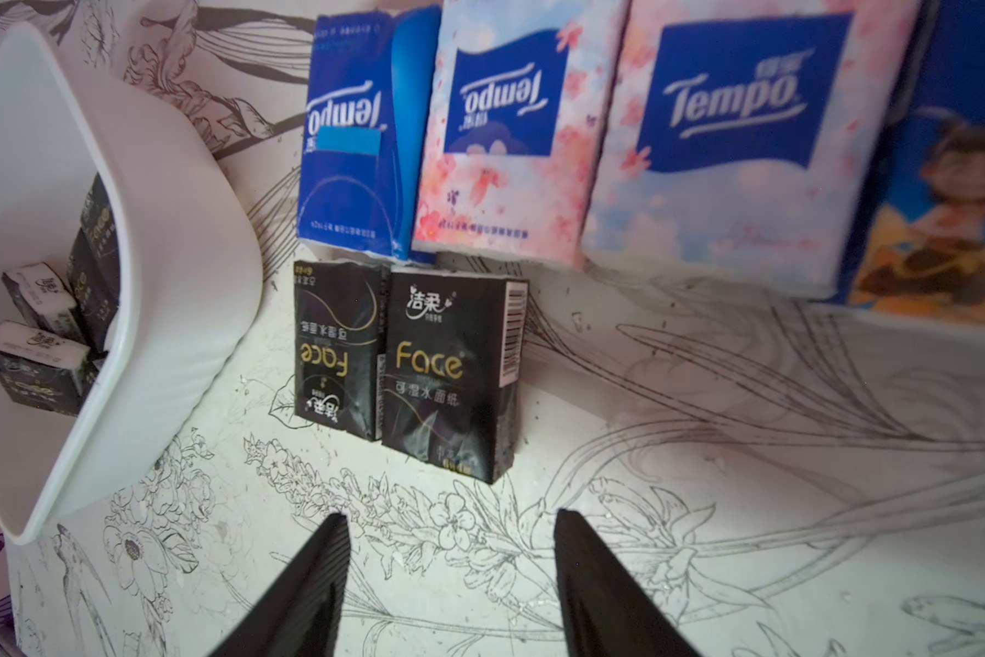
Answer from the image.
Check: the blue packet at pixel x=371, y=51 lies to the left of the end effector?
Yes.
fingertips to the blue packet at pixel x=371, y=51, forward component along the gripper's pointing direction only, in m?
0.081 metres.
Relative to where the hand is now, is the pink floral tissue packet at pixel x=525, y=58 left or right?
Right.
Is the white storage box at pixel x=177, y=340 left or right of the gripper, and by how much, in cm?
12.0 centimetres to the left.
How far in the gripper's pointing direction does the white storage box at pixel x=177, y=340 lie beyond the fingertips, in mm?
76 millimetres.
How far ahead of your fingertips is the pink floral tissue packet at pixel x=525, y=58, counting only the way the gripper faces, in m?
0.056 metres.
